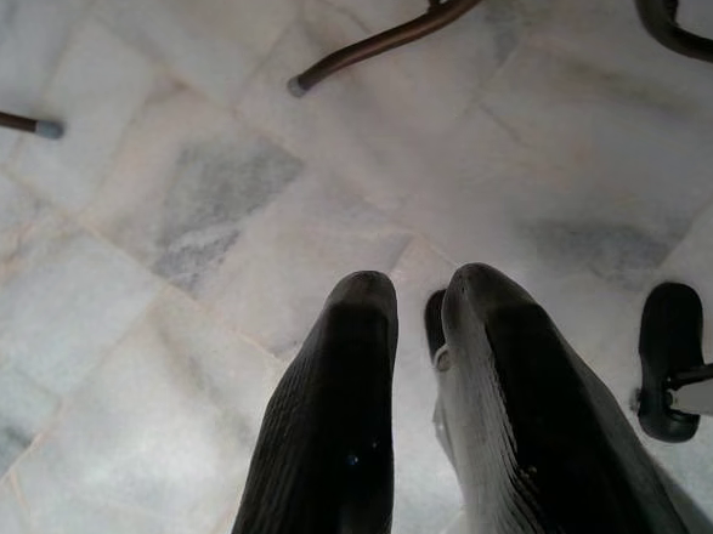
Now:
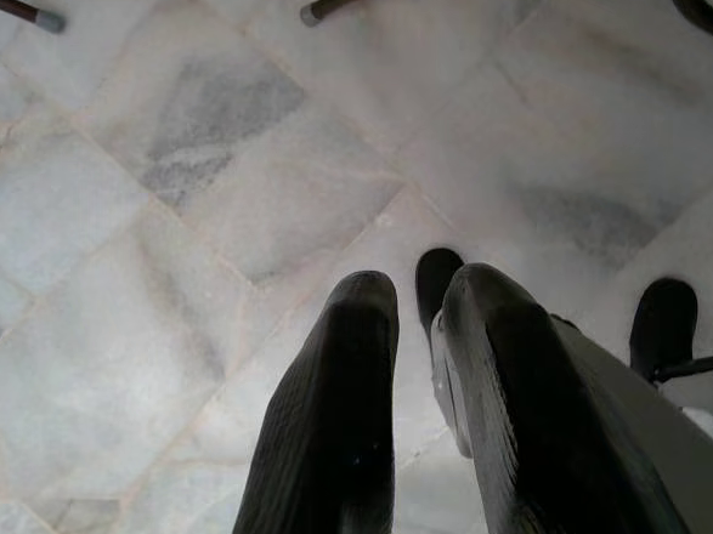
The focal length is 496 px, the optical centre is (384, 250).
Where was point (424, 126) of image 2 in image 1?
[423, 178]
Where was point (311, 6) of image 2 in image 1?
[297, 79]
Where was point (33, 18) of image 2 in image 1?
[32, 129]
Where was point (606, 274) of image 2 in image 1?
[625, 298]
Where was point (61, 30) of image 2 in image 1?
[60, 136]
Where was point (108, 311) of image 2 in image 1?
[136, 403]
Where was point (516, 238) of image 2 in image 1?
[530, 275]
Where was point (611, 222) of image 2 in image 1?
[622, 246]
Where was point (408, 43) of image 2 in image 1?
[396, 100]
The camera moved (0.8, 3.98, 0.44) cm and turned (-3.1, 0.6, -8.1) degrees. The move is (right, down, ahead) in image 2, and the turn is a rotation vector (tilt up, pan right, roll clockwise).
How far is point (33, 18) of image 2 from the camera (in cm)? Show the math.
Same point in image 1: (32, 129)
Lens distortion: small
With the camera's turn undone = (32, 129) rotated by (3.1, -0.6, 8.1) degrees = (41, 49)
Disparity in y = 49 − 18 = 31 px
Pixels from centre = 49 − 250 = -201 px
Depth = (focal length × move down − pixels from centre × move ahead) / disparity = (496 × 3.98 − (-201) × 0.44) / 31 = (1974.08 − (-88.44)) / 31 = 2062.52 / 31 = 66.5 cm
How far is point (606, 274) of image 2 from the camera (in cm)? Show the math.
Same point in image 1: (625, 298)
Lens distortion: small
With the camera's turn undone = (625, 298) rotated by (3.1, -0.6, 8.1) degrees = (610, 304)
Disparity in y = 304 − 274 = 30 px
Pixels from centre = 304 − 250 = 54 px
Depth = (focal length × move down − pixels from centre × move ahead) / disparity = (496 × 3.98 − 54 × 0.44) / 30 = (1974.08 − 23.76) / 30 = 1950.32 / 30 = 65.0 cm
